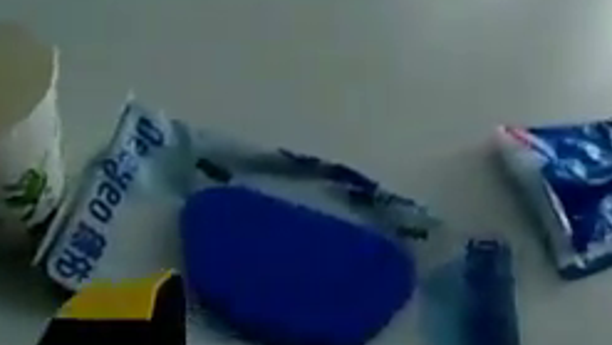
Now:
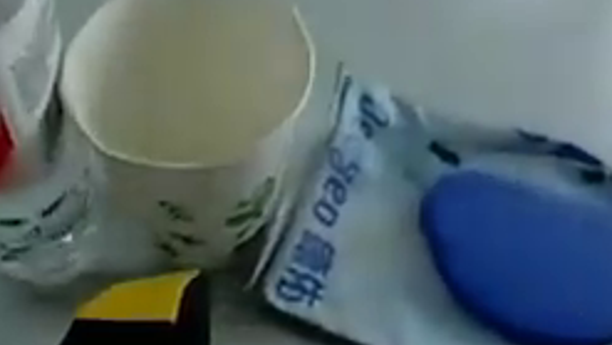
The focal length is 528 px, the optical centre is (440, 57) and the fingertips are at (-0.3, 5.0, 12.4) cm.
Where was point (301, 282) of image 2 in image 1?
[76, 263]
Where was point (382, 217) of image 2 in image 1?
[149, 219]
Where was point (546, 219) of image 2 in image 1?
[298, 233]
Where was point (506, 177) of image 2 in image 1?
[272, 194]
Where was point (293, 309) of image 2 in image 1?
[67, 283]
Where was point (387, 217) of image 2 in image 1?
[153, 219]
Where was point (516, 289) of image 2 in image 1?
[251, 289]
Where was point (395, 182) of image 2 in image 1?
[163, 191]
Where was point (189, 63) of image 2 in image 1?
out of view
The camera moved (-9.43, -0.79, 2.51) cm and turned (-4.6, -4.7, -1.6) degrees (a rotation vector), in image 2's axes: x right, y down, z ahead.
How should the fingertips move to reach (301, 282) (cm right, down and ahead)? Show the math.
Same point in image 1: (76, 263)
Lens distortion: too large to triangulate
Depth by eye ≈ 16.2 cm
Right of the camera ≈ -4.7 cm
Down from the camera ≈ 7.6 cm
Offset = (right, down, depth) - fingertips = (-4.7, 7.6, 16.2) - (-0.3, 5.0, 12.4) = (-4.4, 2.6, 3.8) cm
Is that point where the fingertips would close? no
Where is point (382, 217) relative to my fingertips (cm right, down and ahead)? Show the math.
Same point in image 1: (149, 219)
Lens distortion: too large to triangulate
Depth by eye ≈ 19.4 cm
Right of the camera ≈ -2.2 cm
Down from the camera ≈ 6.1 cm
Offset = (right, down, depth) - fingertips = (-2.2, 6.1, 19.4) - (-0.3, 5.0, 12.4) = (-1.9, 1.1, 7.0) cm
Is that point where the fingertips would close? no
